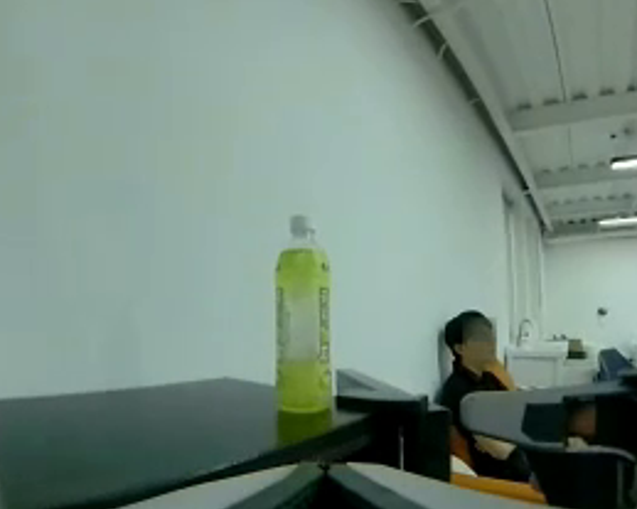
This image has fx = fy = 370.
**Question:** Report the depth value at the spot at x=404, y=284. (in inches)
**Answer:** 56.0 in

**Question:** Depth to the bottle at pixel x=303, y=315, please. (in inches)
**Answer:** 15.4 in

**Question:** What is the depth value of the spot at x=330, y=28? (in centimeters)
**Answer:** 118.2 cm

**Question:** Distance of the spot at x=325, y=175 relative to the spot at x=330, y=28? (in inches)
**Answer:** 22.1 in

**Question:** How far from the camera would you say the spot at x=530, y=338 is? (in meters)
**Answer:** 3.399 m

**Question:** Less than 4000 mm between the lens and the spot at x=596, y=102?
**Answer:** yes

